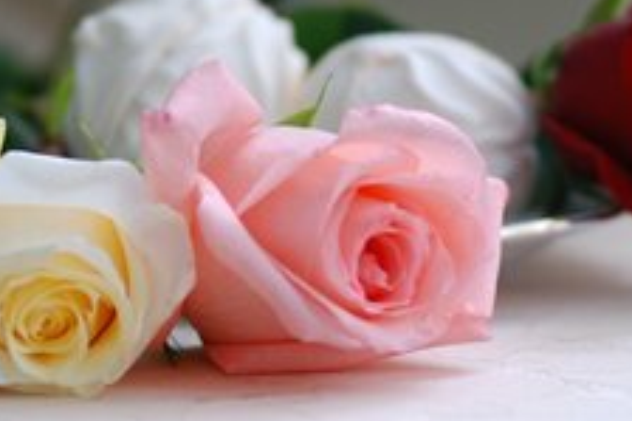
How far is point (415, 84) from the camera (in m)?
0.66
